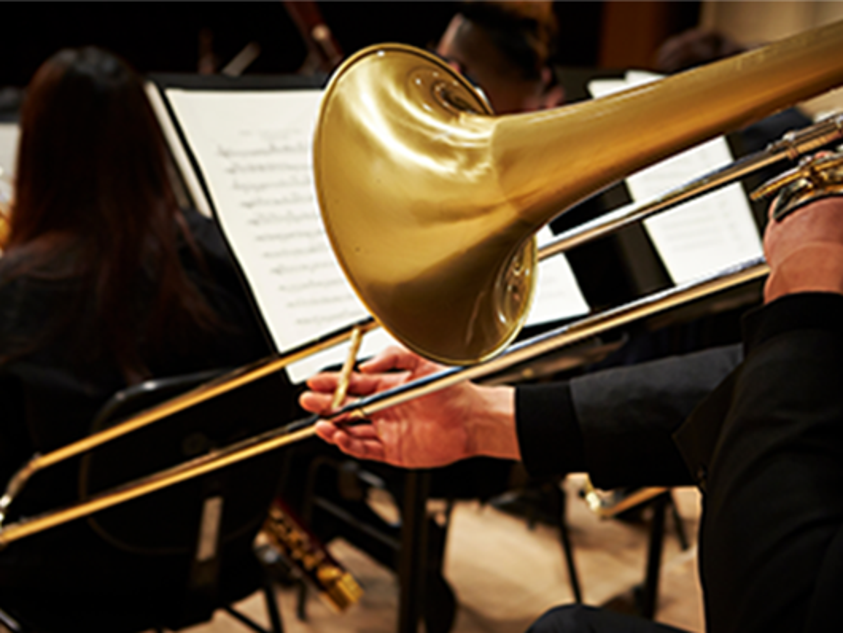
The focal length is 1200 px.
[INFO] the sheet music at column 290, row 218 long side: 0.45 m.
